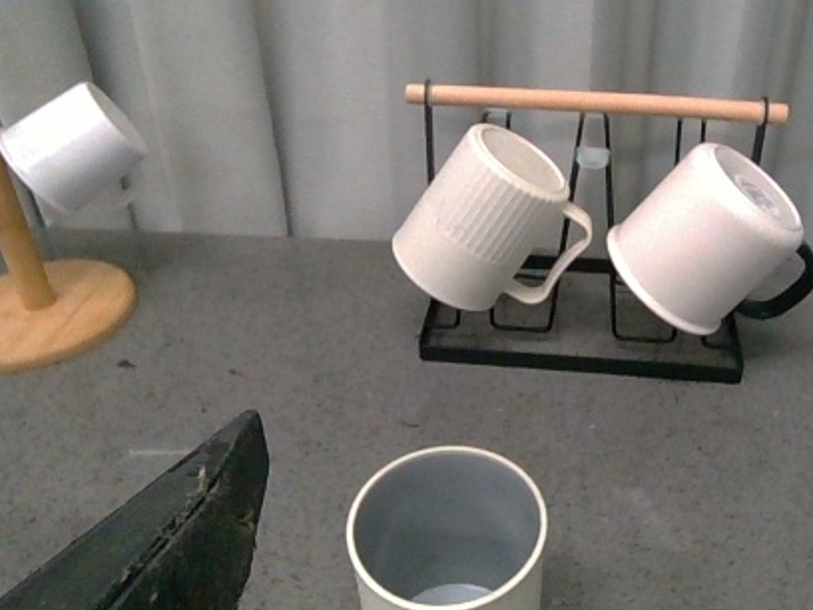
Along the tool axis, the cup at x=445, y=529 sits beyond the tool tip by 19 cm.
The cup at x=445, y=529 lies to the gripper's left.
